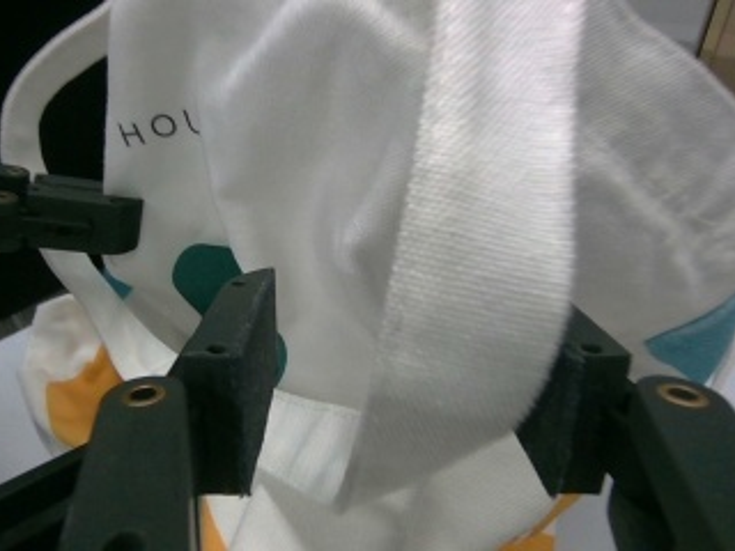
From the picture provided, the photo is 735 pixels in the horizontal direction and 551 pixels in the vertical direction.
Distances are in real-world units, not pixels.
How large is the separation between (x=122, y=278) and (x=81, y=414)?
0.371ft

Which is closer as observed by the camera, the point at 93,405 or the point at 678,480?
the point at 678,480

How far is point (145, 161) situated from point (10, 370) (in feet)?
0.795

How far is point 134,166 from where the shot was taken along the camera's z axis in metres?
0.186

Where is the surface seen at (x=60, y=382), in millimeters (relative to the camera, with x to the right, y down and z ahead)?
(-191, 67, 299)

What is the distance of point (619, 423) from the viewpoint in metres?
0.072

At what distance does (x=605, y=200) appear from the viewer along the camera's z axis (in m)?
0.126

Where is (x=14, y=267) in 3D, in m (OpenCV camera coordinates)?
(-0.843, -0.019, 1.140)

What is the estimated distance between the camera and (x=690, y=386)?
71 millimetres

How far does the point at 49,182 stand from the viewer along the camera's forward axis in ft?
0.612

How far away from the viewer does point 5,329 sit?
47.20 inches

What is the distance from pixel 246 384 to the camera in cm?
7.7

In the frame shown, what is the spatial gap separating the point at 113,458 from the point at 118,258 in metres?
0.172

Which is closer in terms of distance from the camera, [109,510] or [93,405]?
[109,510]

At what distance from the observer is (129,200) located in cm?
18.9

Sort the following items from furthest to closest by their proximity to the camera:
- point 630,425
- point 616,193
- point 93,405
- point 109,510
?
point 93,405 > point 616,193 > point 630,425 > point 109,510

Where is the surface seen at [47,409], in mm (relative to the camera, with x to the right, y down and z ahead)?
(-186, 78, 278)

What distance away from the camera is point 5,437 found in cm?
28.8

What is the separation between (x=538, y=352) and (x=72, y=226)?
17.8 cm

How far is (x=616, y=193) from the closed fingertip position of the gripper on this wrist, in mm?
65

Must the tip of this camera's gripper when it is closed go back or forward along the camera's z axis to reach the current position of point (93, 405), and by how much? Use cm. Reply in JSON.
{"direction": "forward", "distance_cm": 17.2}

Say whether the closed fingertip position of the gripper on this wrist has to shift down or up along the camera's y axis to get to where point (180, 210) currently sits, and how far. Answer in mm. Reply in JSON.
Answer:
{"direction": "up", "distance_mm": 33}

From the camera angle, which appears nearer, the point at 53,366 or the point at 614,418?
the point at 614,418

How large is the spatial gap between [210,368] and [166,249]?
14.7 centimetres

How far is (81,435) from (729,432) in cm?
28.7

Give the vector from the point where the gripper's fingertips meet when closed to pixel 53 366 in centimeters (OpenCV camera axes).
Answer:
(-20.3, 5.2, 19.4)

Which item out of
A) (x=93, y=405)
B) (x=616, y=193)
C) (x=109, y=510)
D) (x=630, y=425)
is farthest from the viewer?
(x=93, y=405)
